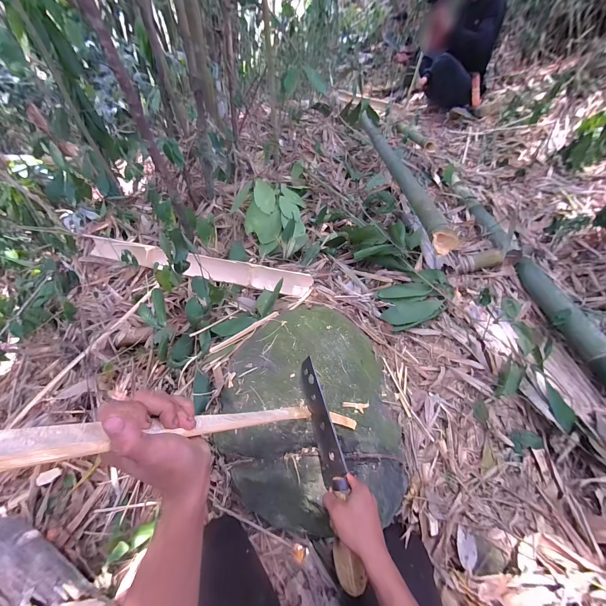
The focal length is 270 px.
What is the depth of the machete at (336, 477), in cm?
50.3
